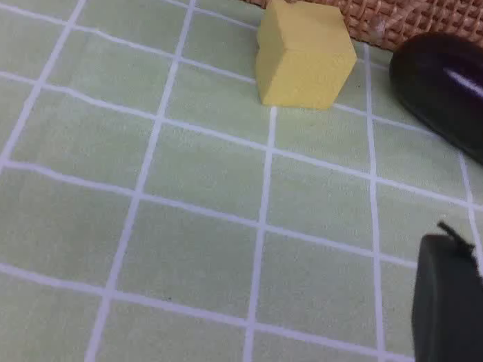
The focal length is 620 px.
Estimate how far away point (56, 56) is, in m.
0.26
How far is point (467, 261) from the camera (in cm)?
10.2
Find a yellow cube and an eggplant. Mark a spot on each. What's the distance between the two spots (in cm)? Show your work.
Yellow cube: at (307, 57), depth ≈ 26.7 cm
Eggplant: at (475, 102), depth ≈ 28.5 cm
Difference in the image plane ≈ 8.0 cm
Depth difference = 28.5 - 26.7 = 1.8 cm
Straight-line distance = √(difference in the image plane² + depth difference²) = √(8.0² + 1.8²) = 8.2 cm
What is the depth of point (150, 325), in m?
0.20
